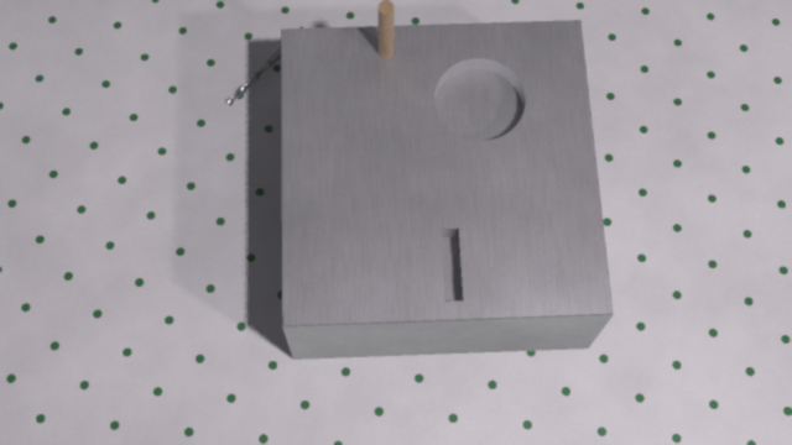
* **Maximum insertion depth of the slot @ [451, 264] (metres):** 0.01
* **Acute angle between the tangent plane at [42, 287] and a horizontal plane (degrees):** 0
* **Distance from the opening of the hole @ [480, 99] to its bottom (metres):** 0.01
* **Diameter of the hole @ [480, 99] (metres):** 0.04
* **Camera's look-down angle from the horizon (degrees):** 70
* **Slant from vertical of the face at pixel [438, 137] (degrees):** 90
